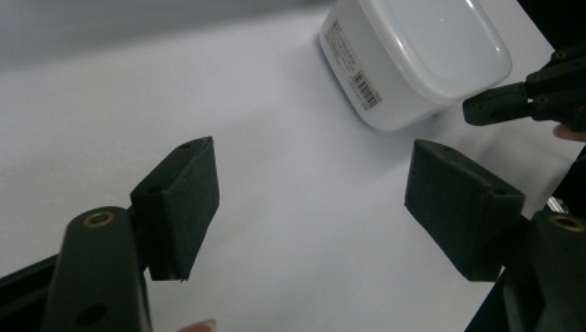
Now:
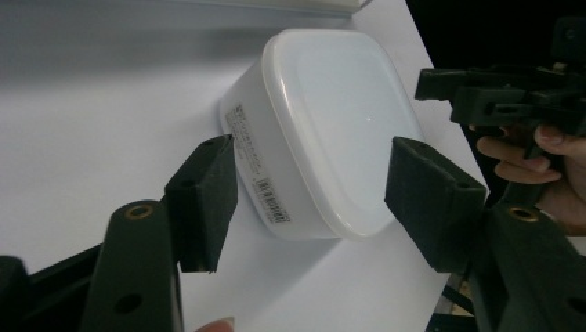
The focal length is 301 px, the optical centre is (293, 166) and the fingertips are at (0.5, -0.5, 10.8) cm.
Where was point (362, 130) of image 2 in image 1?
[438, 28]
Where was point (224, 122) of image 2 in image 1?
[323, 42]
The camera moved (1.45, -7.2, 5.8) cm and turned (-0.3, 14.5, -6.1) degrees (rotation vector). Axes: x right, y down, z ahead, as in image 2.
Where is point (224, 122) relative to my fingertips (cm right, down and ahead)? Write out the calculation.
Match in image 1: (323, 42)
Lens distortion: small
Without the rotation = (323, 42) rotated by (0.3, -14.5, 6.1) degrees = (260, 40)
Shift in y = 40 - 122 = -82 px
Pixels from centre = 40 - 166 = -126 px
Depth = (focal length × move down - pixels from centre × move ahead) / shift = (301 × (-7.2) - (-126) × 5.8) / (-82) = (-2167.2 - (-730.8)) / (-82) = -1436.4 / (-82) = 17.5 cm
Right of the camera = (x - centre x) × depth / focal length = (224 - 293) × 17.5 / 301 = -4.0 cm
Down from the camera = (y - centre y) × depth / focal length = (122 - 166) × 17.5 / 301 = -2.6 cm
From the fingertips = (right, down, depth) - fingertips = (-4.0, -2.6, 17.5) - (0.5, -0.5, 10.8) = (-4.5, -2.1, 6.7) cm
Between the fingers? no
